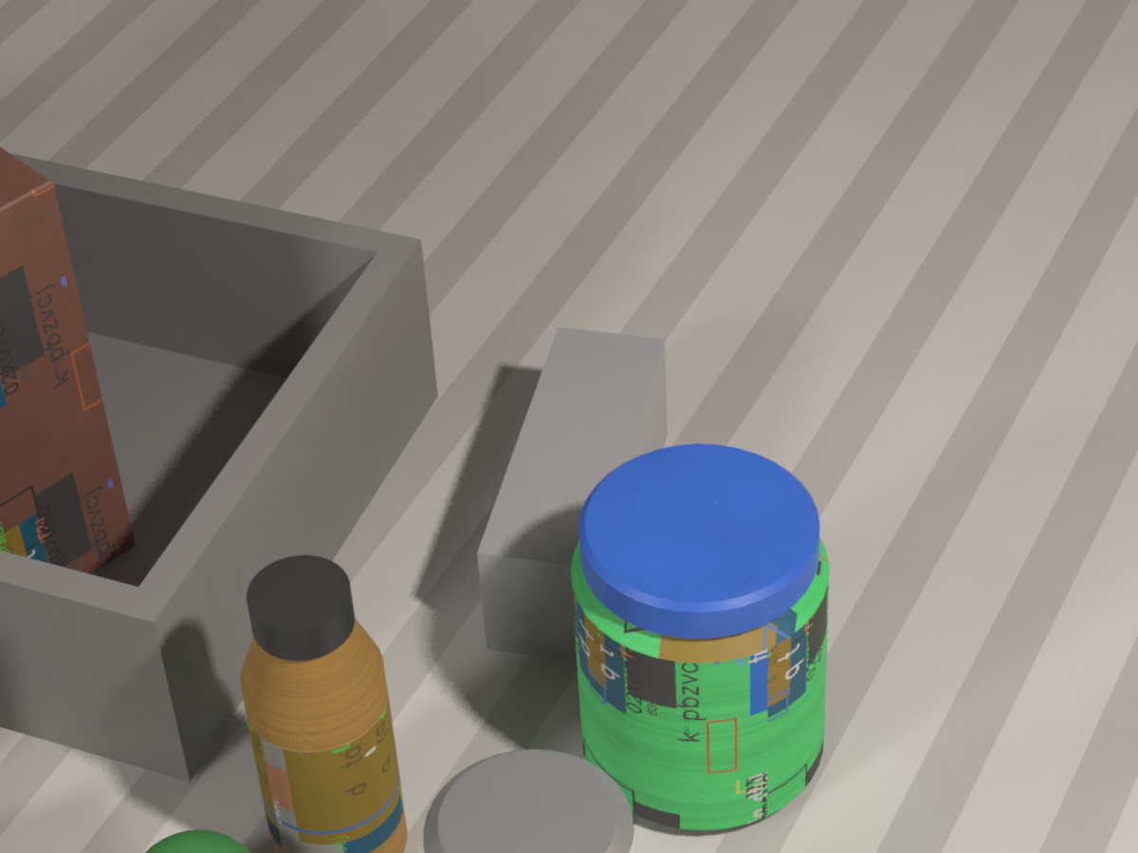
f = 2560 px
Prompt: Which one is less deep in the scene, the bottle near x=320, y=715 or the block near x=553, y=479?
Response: The bottle

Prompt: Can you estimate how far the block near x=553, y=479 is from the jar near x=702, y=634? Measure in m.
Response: 0.133 m

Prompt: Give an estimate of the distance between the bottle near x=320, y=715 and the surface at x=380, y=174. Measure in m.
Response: 0.382 m

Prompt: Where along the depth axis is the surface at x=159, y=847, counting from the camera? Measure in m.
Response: 0.759 m

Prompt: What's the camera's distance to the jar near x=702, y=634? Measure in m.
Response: 0.743 m

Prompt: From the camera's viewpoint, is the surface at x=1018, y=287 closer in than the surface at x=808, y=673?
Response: No

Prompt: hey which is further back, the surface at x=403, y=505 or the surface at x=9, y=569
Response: The surface at x=403, y=505

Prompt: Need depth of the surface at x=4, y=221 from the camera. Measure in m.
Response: 0.794 m

